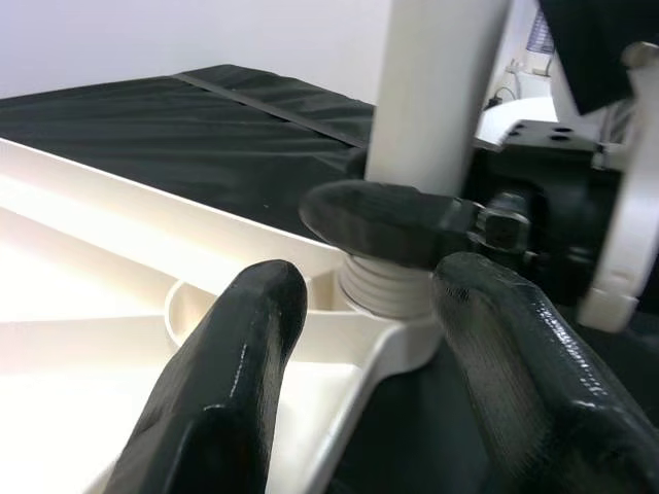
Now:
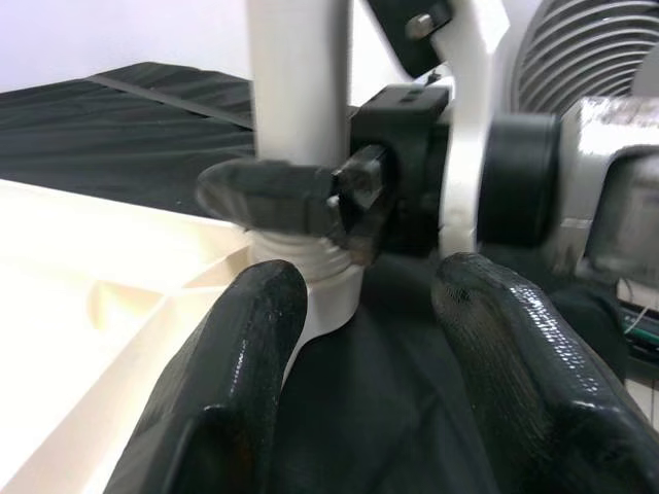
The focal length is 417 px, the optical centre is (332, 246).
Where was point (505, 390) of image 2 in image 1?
on the gripper
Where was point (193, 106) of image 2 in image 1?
[273, 110]
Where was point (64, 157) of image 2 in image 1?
[154, 149]
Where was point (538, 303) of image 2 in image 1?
on the gripper
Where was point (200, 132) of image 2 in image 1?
[281, 135]
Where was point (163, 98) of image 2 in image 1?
[244, 100]
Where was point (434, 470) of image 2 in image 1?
out of view
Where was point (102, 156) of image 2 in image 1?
[188, 151]
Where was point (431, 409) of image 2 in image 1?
hidden
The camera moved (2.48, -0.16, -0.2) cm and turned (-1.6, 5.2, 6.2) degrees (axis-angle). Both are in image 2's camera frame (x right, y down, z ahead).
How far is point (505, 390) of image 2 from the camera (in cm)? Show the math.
In image 1: it moves with the camera, so can't triangulate
Depth ≈ 6.5 cm
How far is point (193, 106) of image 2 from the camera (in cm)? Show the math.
In image 1: (273, 110)
Lens distortion: small
With the camera's turn undone = (273, 110) rotated by (1.6, -5.2, -6.2) degrees = (218, 104)
Shift in x = 218 - 193 = 25 px
Pixels from centre = 218 - 332 = -114 px
Depth = (focal length × move right - pixels from centre × move ahead) / shift = (417 × 2.48 - (-114) × (-0.2)) / 25 = (1034.16 - 22.8) / 25 = 1011.36 / 25 = 40.5 cm
